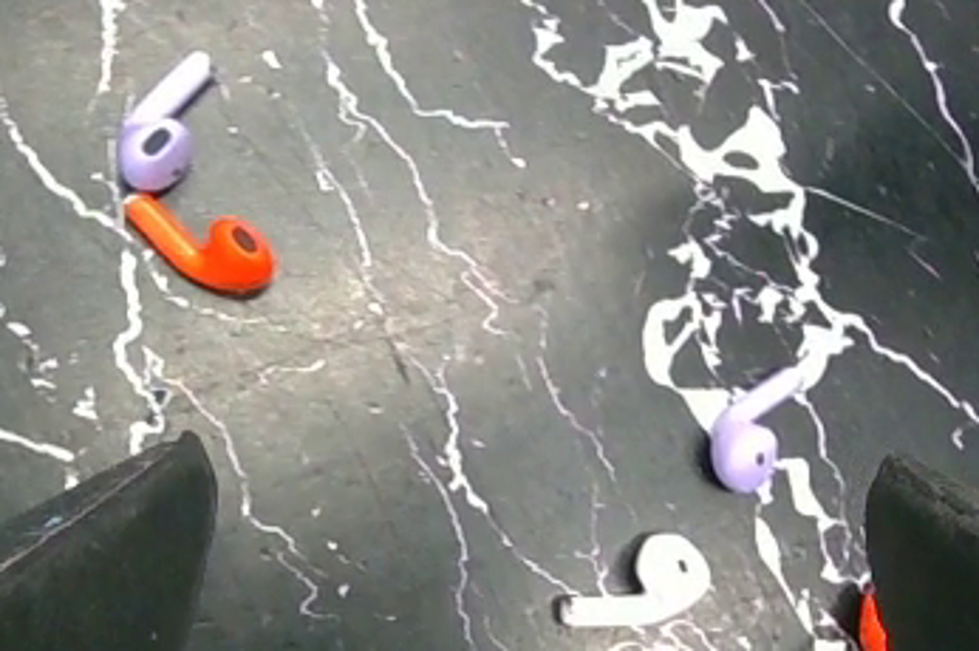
Question: If the photo were rotated 180 degrees, which side of the white earbud at pixel (669, 564) would the purple-and-white earbud at pixel (154, 140) be on, right or left?
Answer: right

Question: If the camera photo were rotated 180 degrees, which side of the white earbud at pixel (669, 564) would the purple-and-white earbud at pixel (154, 140) appear on: left or right?
Answer: right

